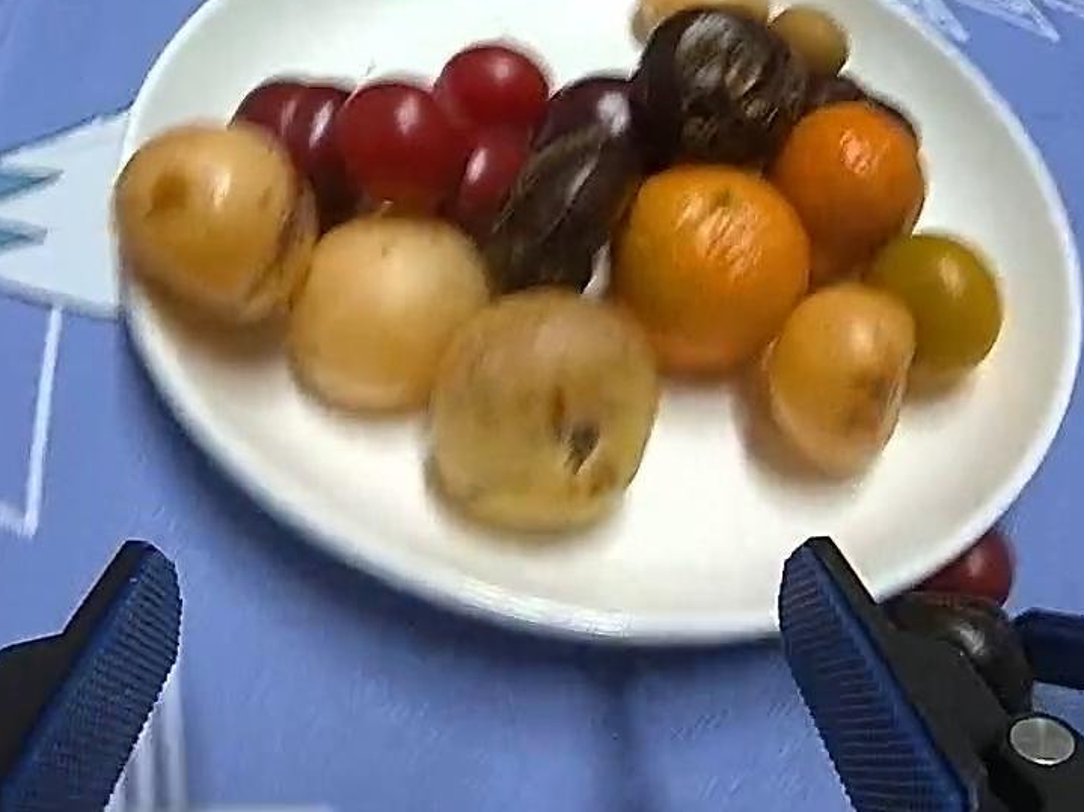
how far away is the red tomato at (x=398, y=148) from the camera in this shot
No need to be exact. 0.20 m
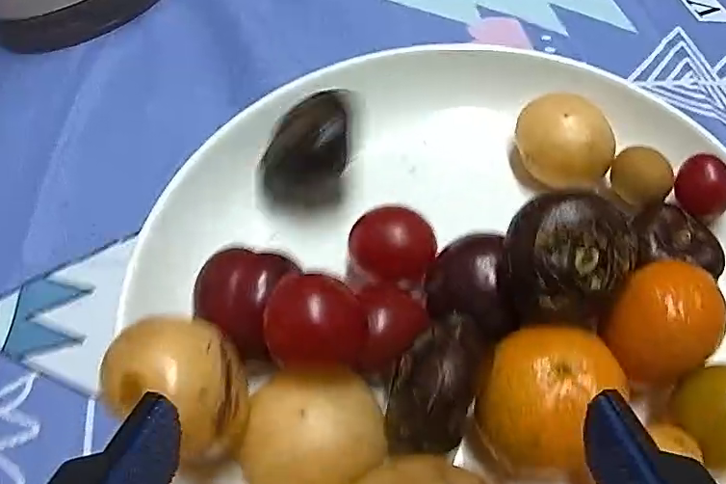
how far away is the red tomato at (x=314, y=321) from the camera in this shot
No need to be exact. 0.16 m
